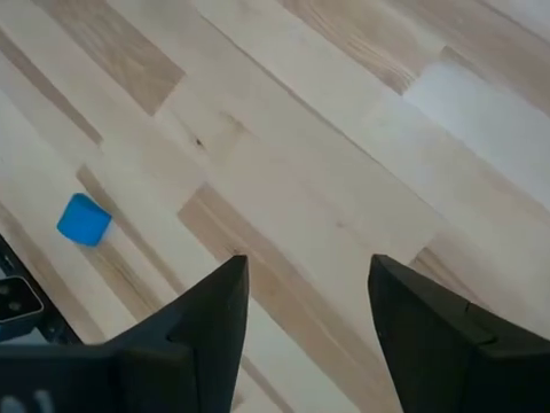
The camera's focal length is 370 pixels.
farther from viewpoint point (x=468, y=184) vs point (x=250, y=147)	point (x=250, y=147)
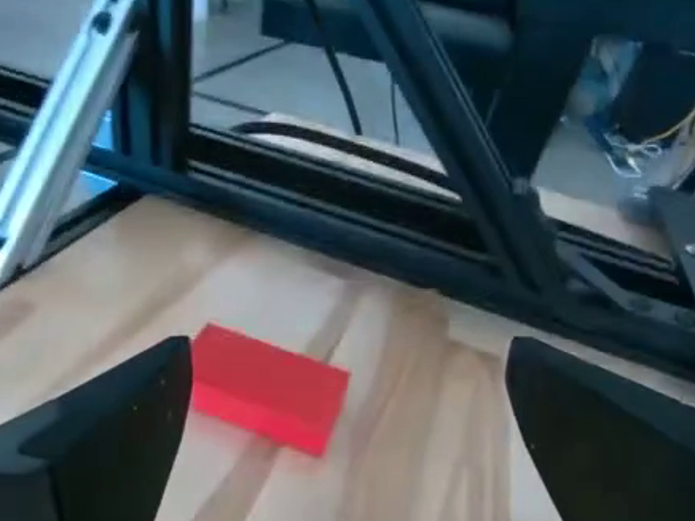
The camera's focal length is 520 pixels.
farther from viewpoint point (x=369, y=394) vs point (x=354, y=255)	point (x=354, y=255)
